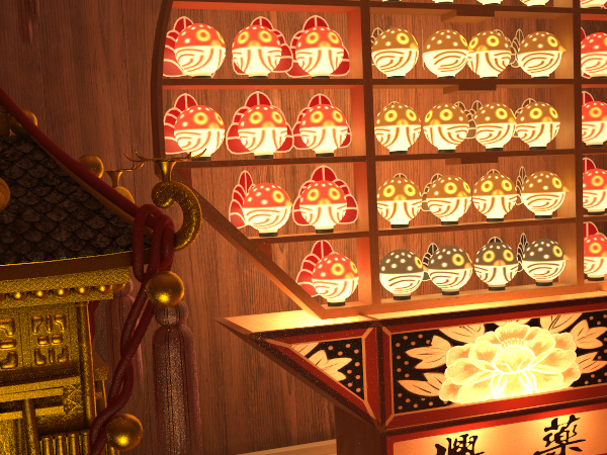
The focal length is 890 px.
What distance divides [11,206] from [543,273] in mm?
1975

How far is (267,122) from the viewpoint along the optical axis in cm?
250

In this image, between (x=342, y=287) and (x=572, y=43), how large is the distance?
1.09 metres

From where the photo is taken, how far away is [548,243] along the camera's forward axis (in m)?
2.87

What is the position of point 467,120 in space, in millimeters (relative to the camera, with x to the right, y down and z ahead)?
(502, -325, 2741)

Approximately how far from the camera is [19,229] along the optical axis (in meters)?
1.26

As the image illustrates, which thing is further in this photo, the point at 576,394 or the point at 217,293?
the point at 217,293

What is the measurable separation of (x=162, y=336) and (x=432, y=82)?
164cm

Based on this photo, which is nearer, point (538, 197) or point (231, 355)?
point (538, 197)

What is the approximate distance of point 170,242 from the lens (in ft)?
4.14

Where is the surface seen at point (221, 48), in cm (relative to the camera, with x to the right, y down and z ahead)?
(-22, -49, 247)

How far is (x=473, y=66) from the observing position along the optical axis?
2.79 metres

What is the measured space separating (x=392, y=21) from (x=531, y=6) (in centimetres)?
65

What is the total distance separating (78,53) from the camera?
9.67ft

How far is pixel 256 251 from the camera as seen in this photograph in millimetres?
2514

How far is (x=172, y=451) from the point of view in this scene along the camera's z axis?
127cm

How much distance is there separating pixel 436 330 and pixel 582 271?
63 cm

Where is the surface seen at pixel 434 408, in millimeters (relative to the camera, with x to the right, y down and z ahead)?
(383, 530, 2578)

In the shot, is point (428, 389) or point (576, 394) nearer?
point (428, 389)

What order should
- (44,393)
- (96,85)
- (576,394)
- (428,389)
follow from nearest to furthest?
(44,393) → (428,389) → (576,394) → (96,85)

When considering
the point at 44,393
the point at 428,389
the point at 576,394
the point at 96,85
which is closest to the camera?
the point at 44,393

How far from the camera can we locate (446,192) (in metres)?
2.71

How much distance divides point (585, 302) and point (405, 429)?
706mm
